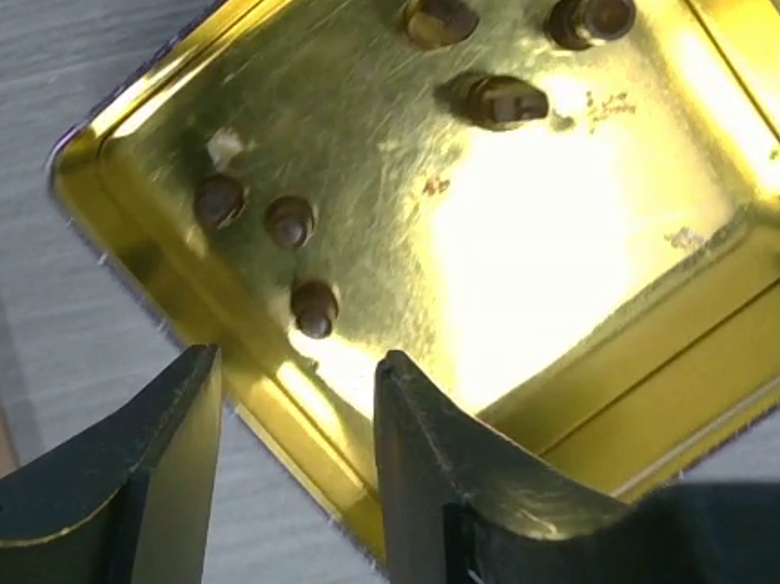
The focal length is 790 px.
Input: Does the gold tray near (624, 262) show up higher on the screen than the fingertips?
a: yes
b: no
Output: a
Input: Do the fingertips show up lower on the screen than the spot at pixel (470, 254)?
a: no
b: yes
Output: b
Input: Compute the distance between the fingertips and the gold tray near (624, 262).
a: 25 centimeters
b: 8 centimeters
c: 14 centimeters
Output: c
